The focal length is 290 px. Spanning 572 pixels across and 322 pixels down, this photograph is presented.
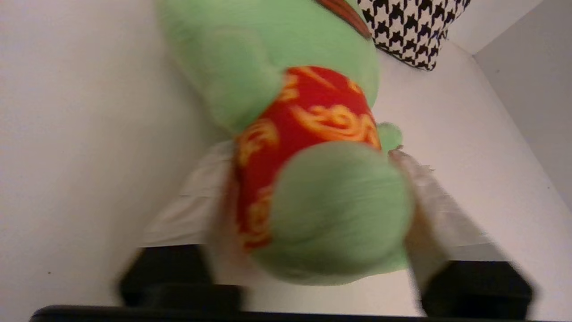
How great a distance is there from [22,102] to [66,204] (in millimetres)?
53

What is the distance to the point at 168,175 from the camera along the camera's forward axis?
0.143 meters

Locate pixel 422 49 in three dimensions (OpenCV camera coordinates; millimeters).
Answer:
(170, -147, 363)

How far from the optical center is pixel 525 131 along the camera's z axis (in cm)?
48.5

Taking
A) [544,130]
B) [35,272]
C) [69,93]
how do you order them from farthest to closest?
[544,130] → [69,93] → [35,272]

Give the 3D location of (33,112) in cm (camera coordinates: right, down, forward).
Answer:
(-11.2, -2.4, 12.6)

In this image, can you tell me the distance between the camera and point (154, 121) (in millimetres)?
155

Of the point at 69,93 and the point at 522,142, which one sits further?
the point at 522,142

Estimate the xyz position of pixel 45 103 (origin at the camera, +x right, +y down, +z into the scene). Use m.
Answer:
(-0.111, -0.029, 0.130)

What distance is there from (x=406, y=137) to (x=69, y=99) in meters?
0.276

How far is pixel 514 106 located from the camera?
1.670ft

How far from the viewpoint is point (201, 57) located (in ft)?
0.447

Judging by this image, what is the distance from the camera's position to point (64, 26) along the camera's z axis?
15.7 cm

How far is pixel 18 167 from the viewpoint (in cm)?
11.3

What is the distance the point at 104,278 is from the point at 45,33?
13.2 centimetres

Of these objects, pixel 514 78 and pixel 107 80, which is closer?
pixel 107 80

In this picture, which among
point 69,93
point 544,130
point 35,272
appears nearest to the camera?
point 35,272

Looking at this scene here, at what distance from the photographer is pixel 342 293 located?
0.159 metres

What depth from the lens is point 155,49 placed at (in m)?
0.182

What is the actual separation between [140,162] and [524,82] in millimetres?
627

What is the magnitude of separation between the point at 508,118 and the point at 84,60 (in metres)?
0.609

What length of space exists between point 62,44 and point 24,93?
0.127ft

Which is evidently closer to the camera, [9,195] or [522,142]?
[9,195]
